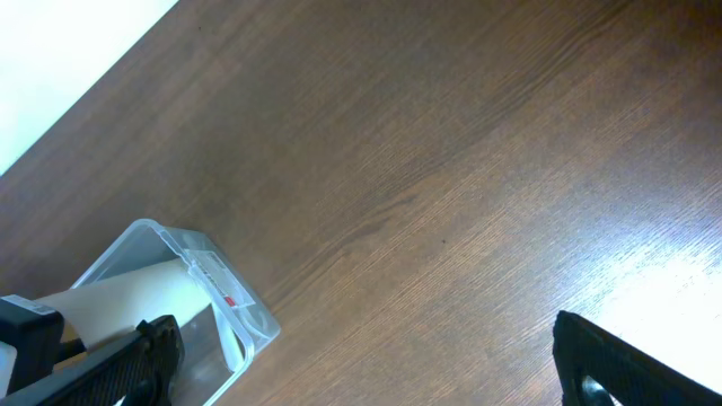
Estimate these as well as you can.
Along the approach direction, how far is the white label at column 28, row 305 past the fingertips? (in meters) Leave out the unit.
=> 0.095
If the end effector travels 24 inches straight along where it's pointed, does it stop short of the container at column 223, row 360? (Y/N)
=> N
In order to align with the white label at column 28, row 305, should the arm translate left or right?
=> left
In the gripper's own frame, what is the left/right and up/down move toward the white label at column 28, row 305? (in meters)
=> left: 0.193, down: 0.072
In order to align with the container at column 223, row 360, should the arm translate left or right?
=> left
